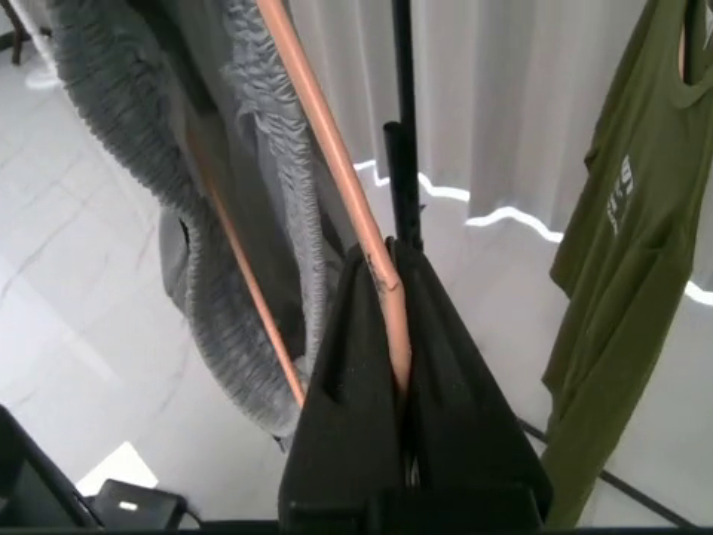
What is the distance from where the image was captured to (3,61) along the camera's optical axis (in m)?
2.986

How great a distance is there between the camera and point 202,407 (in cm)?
121.1

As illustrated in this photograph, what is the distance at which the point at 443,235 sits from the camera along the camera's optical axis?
1.518m

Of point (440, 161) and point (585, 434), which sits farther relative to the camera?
point (440, 161)

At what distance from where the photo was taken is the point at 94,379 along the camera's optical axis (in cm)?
132.0

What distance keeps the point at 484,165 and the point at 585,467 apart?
1.085 meters

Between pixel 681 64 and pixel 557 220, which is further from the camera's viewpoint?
pixel 557 220

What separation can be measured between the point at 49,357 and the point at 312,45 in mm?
1272

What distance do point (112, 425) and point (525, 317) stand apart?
1115mm

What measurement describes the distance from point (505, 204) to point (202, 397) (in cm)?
105.0

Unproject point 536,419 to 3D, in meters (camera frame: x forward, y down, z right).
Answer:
(1.099, 0.346, 0.411)

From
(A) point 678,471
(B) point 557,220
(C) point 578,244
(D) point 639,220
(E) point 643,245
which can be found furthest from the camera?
(B) point 557,220

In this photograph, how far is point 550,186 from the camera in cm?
135.3

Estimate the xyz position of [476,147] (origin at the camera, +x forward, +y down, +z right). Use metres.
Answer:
(1.373, -0.342, 0.339)

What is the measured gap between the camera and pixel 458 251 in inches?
57.68

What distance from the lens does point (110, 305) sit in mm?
1488

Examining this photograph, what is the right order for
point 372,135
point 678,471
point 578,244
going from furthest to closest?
point 372,135 > point 678,471 > point 578,244

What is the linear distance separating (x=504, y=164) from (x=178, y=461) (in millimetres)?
1180

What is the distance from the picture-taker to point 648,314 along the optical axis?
1.045ft

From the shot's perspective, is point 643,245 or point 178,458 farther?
point 178,458

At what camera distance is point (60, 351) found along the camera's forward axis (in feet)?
4.605

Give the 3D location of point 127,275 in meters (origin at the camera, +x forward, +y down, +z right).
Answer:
(1.558, 0.026, -0.760)

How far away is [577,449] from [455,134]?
1.157 m
